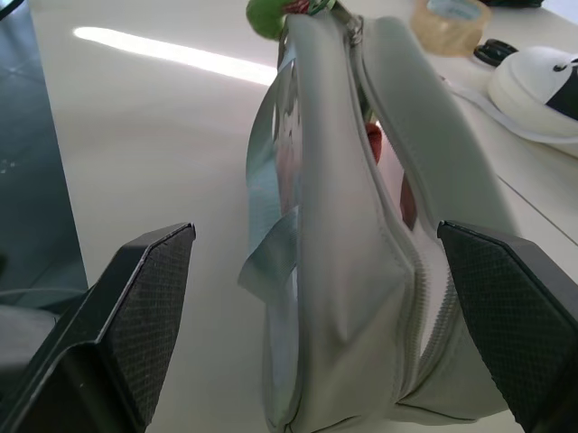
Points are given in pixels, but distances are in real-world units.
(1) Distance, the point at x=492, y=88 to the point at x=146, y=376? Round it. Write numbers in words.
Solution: Fifty centimetres
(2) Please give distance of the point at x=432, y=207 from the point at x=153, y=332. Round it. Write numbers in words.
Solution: Nine centimetres
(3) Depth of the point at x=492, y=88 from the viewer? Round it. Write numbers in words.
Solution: Forty-three centimetres
